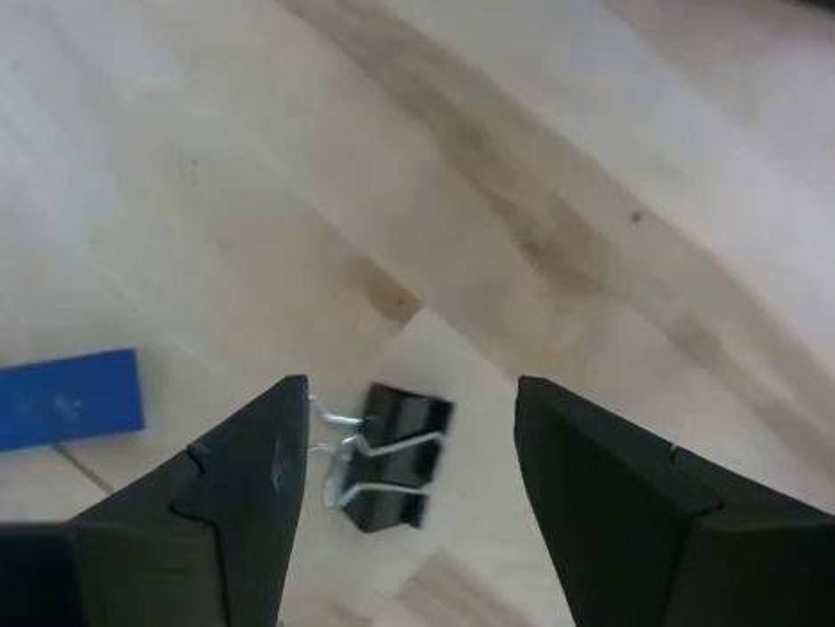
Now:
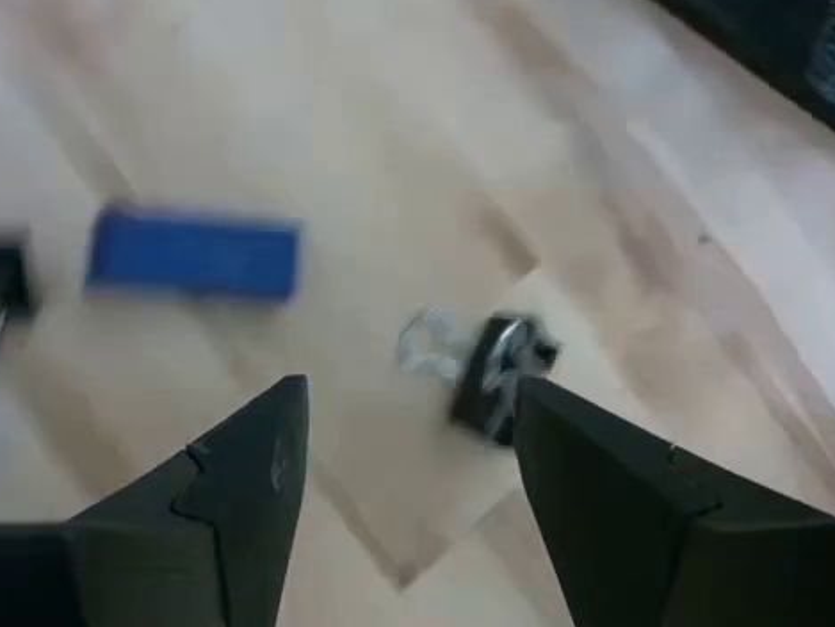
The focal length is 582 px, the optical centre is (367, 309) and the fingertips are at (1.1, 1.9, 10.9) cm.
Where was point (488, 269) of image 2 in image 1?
[361, 327]
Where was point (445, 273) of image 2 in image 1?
[313, 345]
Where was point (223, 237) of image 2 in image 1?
[57, 373]
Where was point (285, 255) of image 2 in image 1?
[128, 376]
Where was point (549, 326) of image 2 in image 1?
[441, 376]
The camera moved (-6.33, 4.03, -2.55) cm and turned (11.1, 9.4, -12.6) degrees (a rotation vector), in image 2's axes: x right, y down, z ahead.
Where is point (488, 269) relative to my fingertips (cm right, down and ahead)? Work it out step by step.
Same point in image 1: (361, 327)
Lens distortion: small
With the camera's turn undone = (361, 327) rotated by (-11.1, -9.4, 12.6) degrees = (247, 430)
Parallax in x = 247 - 488 = -241 px
Pixels from centre = 247 - 367 = -120 px
Depth = (focal length * move right - pixels from centre * move ahead) / parallax = (582 * (-6.33) - (-120) * (-2.55)) / (-241) = (-3684.06 - 306) / (-241) = -3990.06 / (-241) = 16.6 cm
Right of the camera = (x - centre x) * depth / focal length = (488 - 367) * 16.6 / 582 = 3.5 cm
Down from the camera = (y - centre y) * depth / focal length = (269 - 309) * 16.6 / 582 = -1.1 cm
Offset = (right, down, depth) - fingertips = (3.5, -1.1, 16.6) - (1.1, 1.9, 10.9) = (2.4, -3.0, 5.7) cm
Between the fingers? no
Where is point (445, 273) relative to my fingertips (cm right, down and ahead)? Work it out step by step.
Same point in image 1: (313, 345)
Lens distortion: small
With the camera's turn undone = (313, 345) rotated by (-11.1, -9.4, 12.6) degrees = (192, 439)
Parallax in x = 192 - 445 = -253 px
Pixels from centre = 192 - 367 = -175 px
Depth = (focal length * move right - pixels from centre * move ahead) / parallax = (582 * (-6.33) - (-175) * (-2.55)) / (-253) = (-3684.06 - 446.25) / (-253) = -4130.31 / (-253) = 16.3 cm
Right of the camera = (x - centre x) * depth / focal length = (445 - 367) * 16.3 / 582 = 2.2 cm
Down from the camera = (y - centre y) * depth / focal length = (273 - 309) * 16.3 / 582 = -1.0 cm
Offset = (right, down, depth) - fingertips = (2.2, -1.0, 16.3) - (1.1, 1.9, 10.9) = (1.1, -2.9, 5.4) cm
Between the fingers? no
